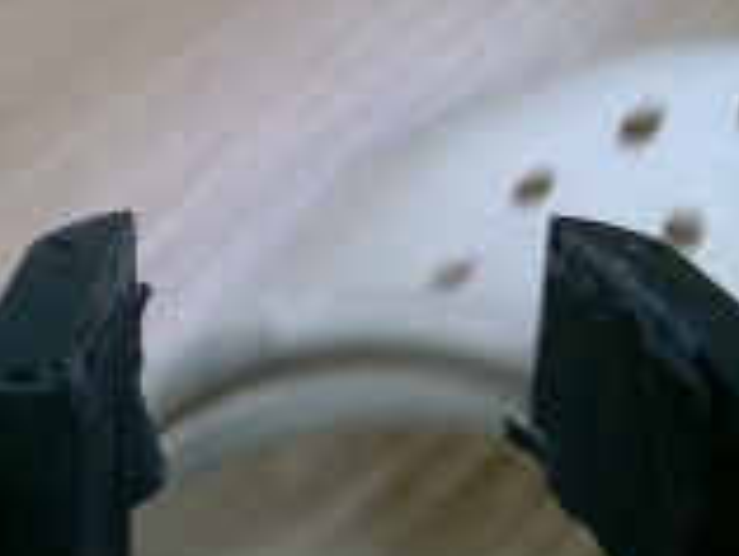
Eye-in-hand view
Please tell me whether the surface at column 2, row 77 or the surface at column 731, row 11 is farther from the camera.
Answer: the surface at column 731, row 11
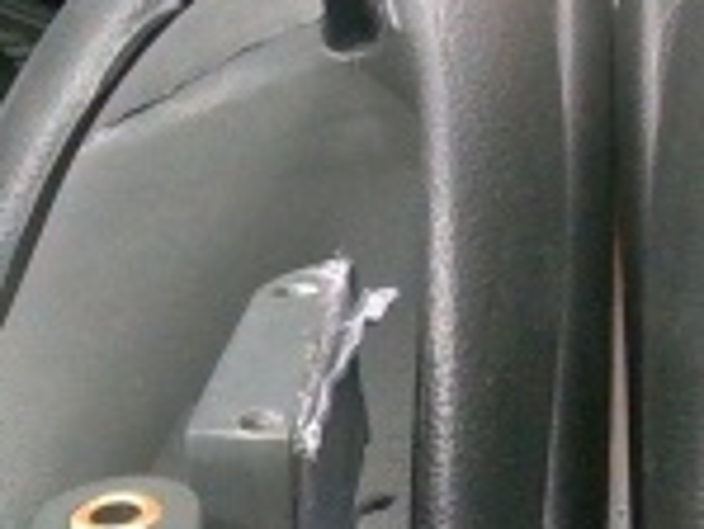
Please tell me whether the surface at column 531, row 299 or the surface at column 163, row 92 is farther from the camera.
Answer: the surface at column 163, row 92
